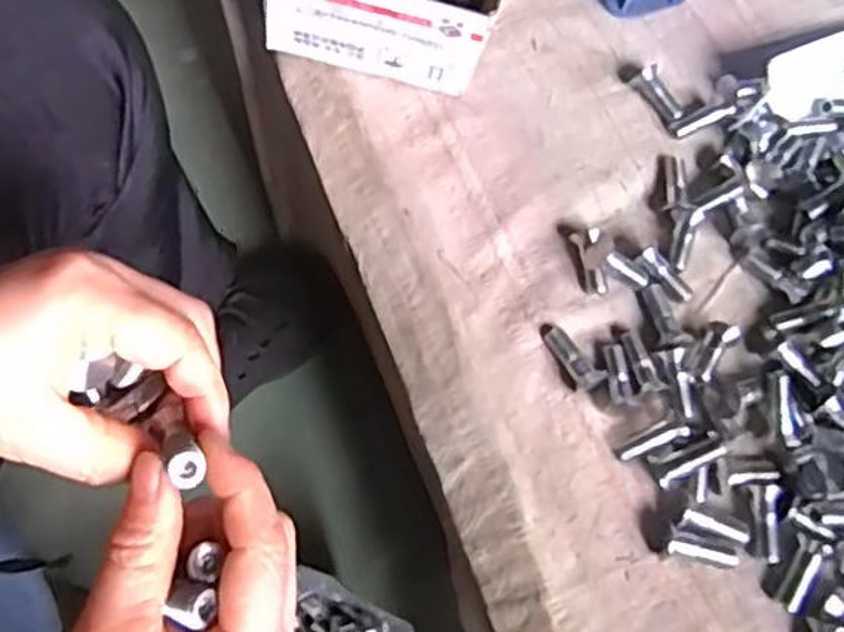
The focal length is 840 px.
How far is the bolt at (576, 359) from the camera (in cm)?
44.5
